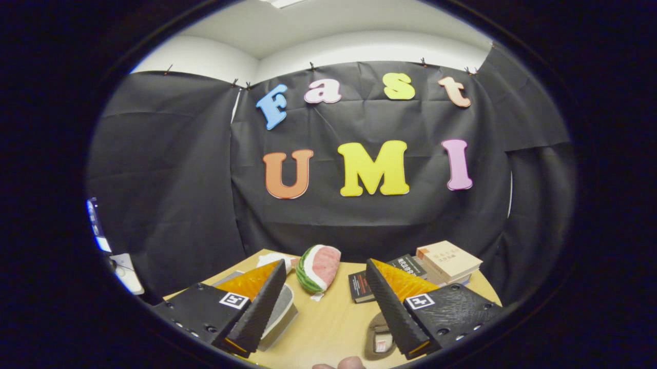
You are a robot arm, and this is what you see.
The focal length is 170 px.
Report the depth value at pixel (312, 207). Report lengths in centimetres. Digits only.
89.0

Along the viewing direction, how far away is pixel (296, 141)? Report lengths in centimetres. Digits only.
93.9

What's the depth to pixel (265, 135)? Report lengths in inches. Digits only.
39.2

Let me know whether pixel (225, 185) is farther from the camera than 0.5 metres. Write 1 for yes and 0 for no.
1

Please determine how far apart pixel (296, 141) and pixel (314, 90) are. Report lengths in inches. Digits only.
16.5

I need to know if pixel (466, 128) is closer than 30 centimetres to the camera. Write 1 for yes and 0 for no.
0

